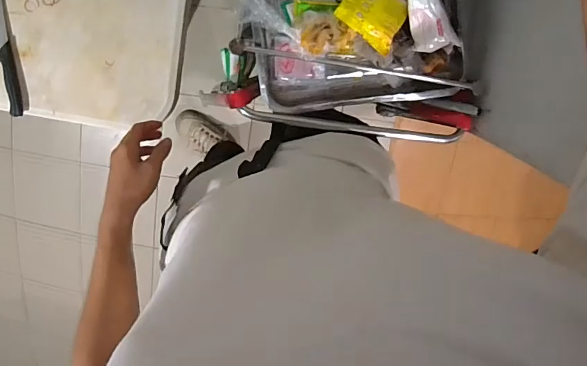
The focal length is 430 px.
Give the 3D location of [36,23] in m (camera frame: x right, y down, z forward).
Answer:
(-0.438, -0.264, 0.605)

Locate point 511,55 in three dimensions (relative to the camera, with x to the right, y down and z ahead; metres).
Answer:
(0.374, -0.195, 0.634)

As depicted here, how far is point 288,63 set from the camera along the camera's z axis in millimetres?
652

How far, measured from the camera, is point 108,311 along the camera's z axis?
0.457 m

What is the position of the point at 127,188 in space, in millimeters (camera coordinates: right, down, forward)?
(-203, 11, 505)

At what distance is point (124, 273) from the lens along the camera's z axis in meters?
0.491

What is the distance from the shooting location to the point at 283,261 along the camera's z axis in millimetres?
309

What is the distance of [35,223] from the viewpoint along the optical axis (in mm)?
1544

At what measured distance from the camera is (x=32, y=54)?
0.619 metres

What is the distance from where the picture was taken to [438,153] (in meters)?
1.556

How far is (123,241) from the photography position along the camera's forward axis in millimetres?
494

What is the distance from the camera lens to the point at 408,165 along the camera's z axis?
1562 millimetres
